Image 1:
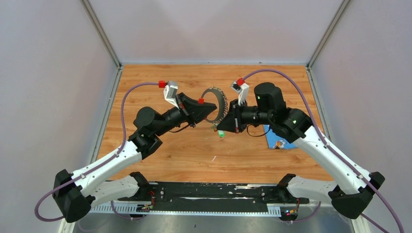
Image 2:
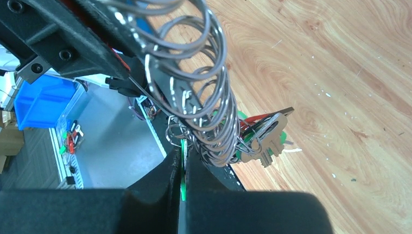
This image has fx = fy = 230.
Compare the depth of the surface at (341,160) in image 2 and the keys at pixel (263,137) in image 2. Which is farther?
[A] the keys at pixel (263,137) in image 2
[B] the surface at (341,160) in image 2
B
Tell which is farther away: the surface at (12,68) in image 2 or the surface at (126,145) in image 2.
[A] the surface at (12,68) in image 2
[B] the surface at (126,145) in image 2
B
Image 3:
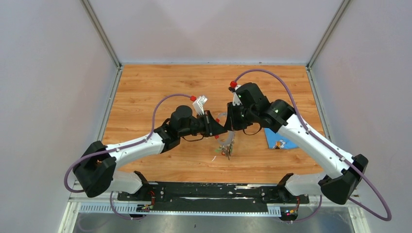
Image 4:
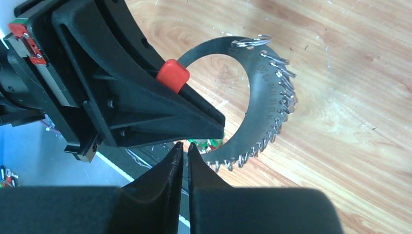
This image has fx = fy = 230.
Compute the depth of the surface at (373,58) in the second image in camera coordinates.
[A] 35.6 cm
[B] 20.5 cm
A
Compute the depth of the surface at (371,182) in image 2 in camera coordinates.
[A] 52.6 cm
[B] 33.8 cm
B
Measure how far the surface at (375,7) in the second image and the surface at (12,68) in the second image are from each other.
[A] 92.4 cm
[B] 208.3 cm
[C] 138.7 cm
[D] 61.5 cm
D
